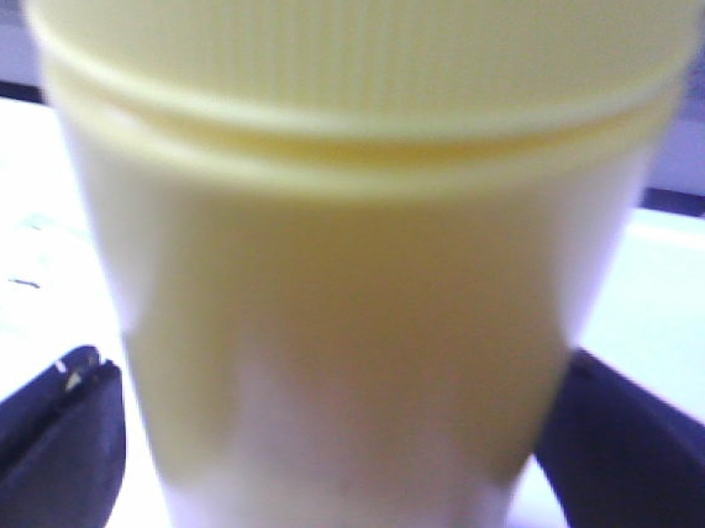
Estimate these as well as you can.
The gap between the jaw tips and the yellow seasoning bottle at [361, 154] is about 1.7 inches.
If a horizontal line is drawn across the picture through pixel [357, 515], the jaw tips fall above it.
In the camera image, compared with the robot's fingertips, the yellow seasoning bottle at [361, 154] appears higher.
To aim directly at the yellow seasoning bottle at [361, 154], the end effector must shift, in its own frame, up.
